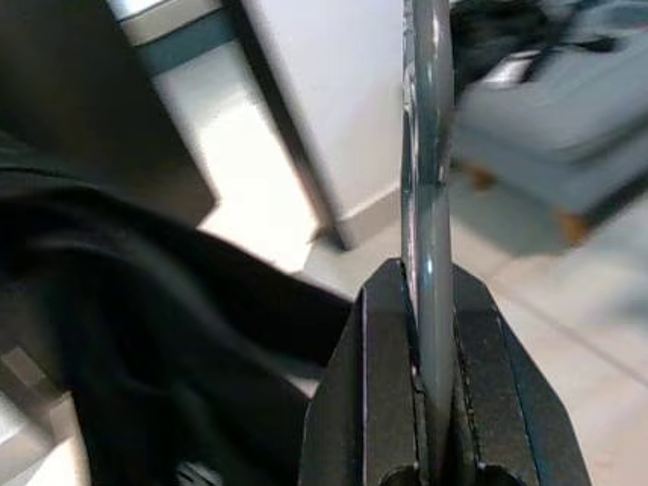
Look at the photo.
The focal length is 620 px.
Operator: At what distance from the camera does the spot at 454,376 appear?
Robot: It's about 7.6 cm away.
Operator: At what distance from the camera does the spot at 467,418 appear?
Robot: It's about 7.1 cm away.
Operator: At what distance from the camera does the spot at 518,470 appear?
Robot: It's about 6.6 cm away.
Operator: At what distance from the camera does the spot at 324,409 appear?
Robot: It's about 7.4 cm away.
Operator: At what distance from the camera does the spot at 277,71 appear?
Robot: It's about 122.4 cm away.
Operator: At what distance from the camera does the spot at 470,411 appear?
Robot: It's about 7.2 cm away.
